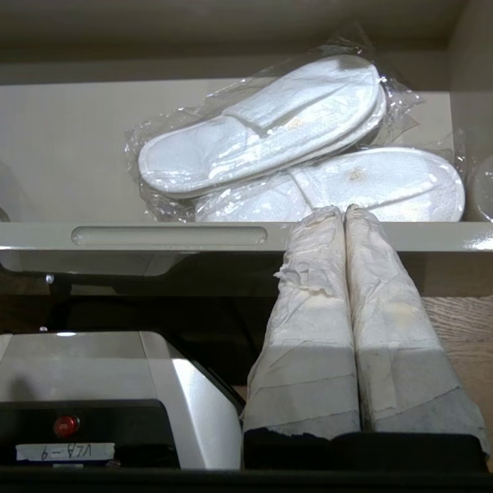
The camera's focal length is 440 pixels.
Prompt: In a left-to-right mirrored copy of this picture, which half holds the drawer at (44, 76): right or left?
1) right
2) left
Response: 1) right

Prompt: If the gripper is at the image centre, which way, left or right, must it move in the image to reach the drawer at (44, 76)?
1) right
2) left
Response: 2) left

